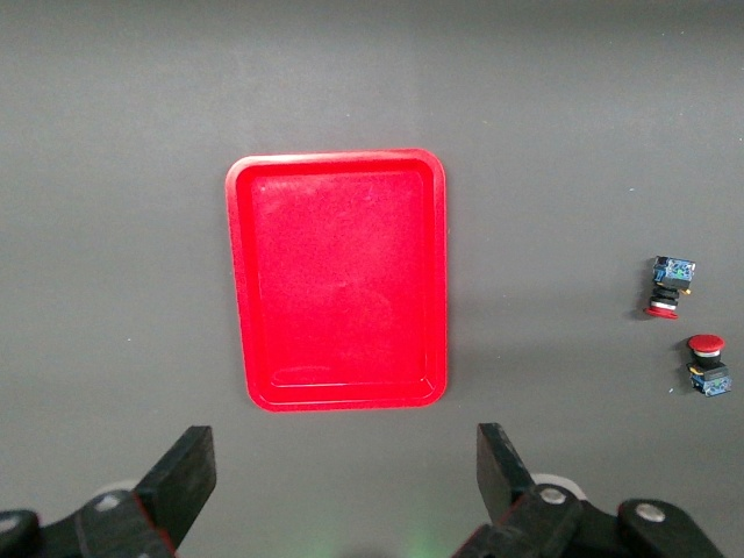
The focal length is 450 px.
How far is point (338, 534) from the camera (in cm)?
67.7
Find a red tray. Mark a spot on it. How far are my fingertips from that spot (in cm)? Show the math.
Where the fingertips would meet: at (347, 454), depth: about 16.4 cm
Red tray: at (340, 233), depth: about 58.0 cm
Forward = object depth - fingertip depth = 58.0 - 16.4 = 41.6 cm
Right of the fingertips: about -3.5 cm
Down from the fingertips: about -12.8 cm
Distance = sqrt(forward^2 + right^2 + down^2) = sqrt(41.6^2 + (-3.5)^2 + (-12.8)^2) = 43.7 cm
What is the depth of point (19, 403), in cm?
62.5
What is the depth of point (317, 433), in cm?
64.0
